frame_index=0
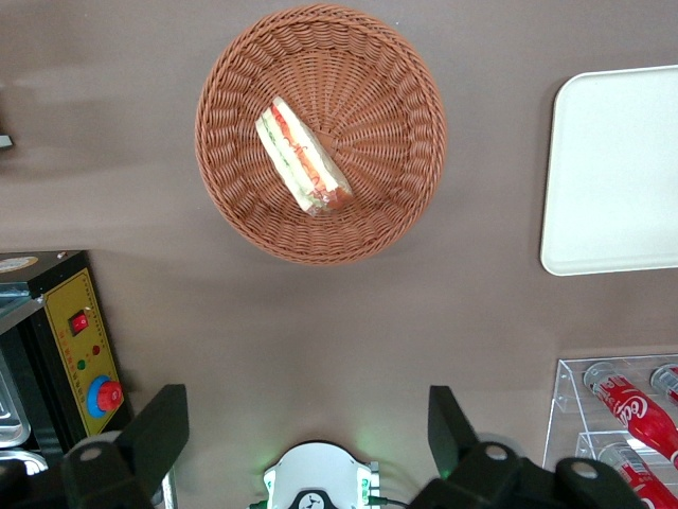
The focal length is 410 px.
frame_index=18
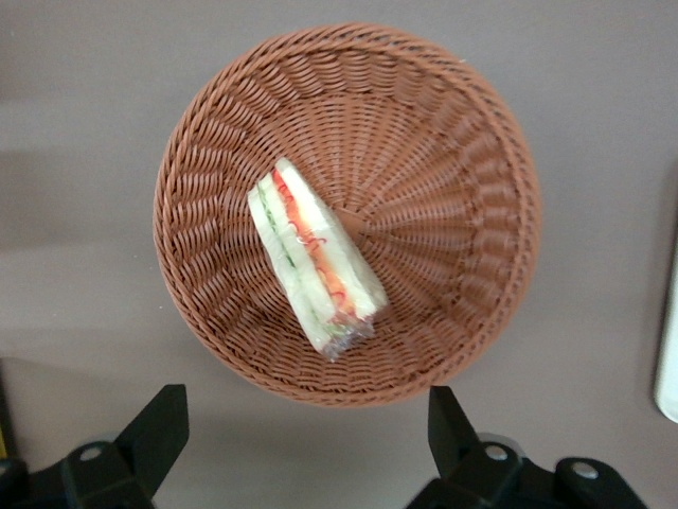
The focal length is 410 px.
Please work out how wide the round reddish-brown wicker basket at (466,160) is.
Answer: Somewhere near 11.4 in.
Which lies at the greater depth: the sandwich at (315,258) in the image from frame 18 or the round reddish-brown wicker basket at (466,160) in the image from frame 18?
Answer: The round reddish-brown wicker basket is farther.
